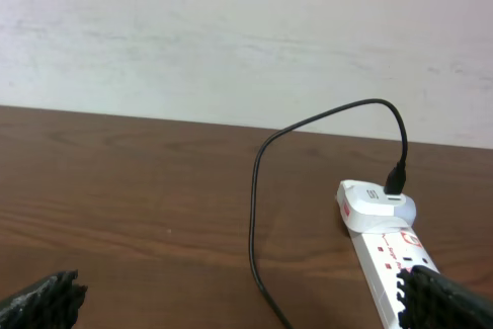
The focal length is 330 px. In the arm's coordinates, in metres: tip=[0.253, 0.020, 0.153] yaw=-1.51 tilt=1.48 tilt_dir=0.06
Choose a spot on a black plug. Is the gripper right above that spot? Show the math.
Black plug: at (396, 178)
Going straight down, the gripper lands: below the picture
Gap right in the picture: about 0.170 m
Gap up in the picture: about 0.229 m
Picture right, in the arm's axes = (cos(yaw), sin(yaw)) = (cos(-1.51), sin(-1.51)) = (0.061, -0.998)
Picture up, in the arm's axes = (-sin(yaw), cos(yaw)) = (0.998, 0.061)
Move = gap right * picture right + gap up * picture up = 0.170 * (0.061, -0.998) + 0.229 * (0.998, 0.061) = (0.239, -0.156) m
Target = tip + move = (0.253, 0.020) + (0.239, -0.156) = (0.492, -0.136) m
Length of the move = sqrt(0.239^2 + (-0.156)^2) = 0.285 m
Lined up (within 0.02 m)? 0.285 >= 0.02, so no
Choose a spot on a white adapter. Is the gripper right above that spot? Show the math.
White adapter: at (379, 214)
Going straight down, the gripper lands: below the picture
Gap right in the picture: about 0.146 m
Gap up in the picture: about 0.199 m
Picture right, in the arm's axes = (cos(yaw), sin(yaw)) = (cos(-1.51), sin(-1.51)) = (0.061, -0.998)
Picture up, in the arm's axes = (-sin(yaw), cos(yaw)) = (0.998, 0.061)
Move = gap right * picture right + gap up * picture up = 0.146 * (0.061, -0.998) + 0.199 * (0.998, 0.061) = (0.208, -0.134) m
Target = tip + move = (0.253, 0.020) + (0.208, -0.134) = (0.461, -0.114) m
Length of the move = sqrt(0.208^2 + (-0.134)^2) = 0.247 m
Lined up (within 0.02 m)? 0.247 >= 0.02, so no
